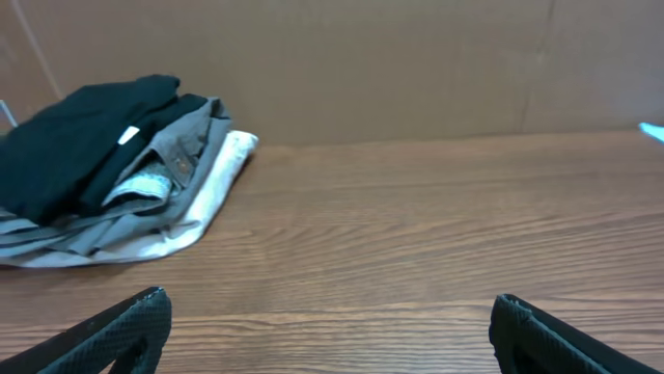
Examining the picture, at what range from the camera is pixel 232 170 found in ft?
1.56

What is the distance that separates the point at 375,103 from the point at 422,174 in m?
0.16

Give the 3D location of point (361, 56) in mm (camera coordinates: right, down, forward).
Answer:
(46, -212, 545)

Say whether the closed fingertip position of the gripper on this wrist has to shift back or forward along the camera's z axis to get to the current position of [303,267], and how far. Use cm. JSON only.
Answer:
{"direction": "forward", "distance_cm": 25.2}

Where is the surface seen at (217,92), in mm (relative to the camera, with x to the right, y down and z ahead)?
(-194, -159, 565)

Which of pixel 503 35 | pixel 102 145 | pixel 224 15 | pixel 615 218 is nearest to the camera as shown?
pixel 102 145

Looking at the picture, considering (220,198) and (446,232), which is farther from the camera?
(220,198)

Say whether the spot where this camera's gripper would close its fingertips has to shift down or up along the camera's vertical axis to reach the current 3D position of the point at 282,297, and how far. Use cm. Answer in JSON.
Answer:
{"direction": "down", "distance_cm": 6.8}

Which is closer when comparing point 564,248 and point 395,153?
point 564,248

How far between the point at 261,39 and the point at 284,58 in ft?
0.14

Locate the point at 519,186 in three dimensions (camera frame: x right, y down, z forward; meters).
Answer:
(0.260, -0.002, 0.468)

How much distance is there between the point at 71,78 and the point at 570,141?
851 millimetres

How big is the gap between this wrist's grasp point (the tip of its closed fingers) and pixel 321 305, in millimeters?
220

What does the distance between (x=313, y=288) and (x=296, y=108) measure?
0.35 meters

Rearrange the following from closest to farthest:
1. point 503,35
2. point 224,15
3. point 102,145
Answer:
point 102,145 < point 224,15 < point 503,35

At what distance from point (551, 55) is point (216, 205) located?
23.02 inches

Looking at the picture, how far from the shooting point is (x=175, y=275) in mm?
341

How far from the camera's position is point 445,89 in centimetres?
58.0

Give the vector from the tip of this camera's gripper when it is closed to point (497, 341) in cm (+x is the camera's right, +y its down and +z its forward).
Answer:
(4.7, 0.9, -0.2)

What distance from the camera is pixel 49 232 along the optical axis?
0.32 meters

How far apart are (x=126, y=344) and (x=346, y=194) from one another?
0.40m

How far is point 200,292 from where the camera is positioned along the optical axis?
321 millimetres

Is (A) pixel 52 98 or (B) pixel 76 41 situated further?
(A) pixel 52 98

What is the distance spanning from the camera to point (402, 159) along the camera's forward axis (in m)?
0.55

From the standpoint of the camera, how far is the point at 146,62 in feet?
1.75

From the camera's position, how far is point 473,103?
59.6cm

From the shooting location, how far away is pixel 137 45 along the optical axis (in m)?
0.52
